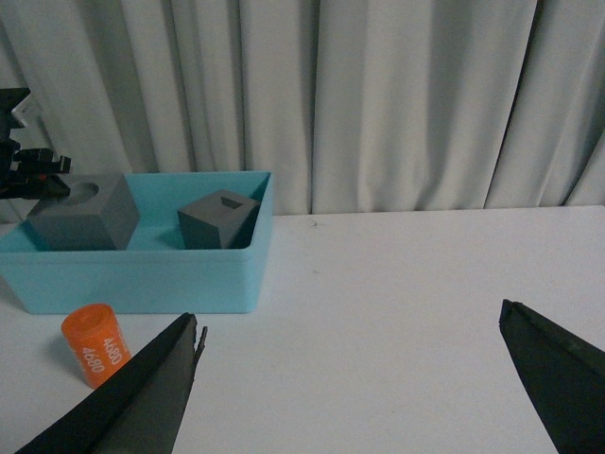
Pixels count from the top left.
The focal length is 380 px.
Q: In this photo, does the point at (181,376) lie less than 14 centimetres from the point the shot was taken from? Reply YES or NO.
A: YES
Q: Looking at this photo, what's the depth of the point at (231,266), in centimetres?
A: 43.2 centimetres
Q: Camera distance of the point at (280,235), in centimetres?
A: 64.9 centimetres
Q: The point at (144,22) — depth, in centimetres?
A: 50.9 centimetres
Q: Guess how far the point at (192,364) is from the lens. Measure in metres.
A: 0.097 metres
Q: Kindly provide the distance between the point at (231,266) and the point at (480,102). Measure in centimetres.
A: 45.6 centimetres
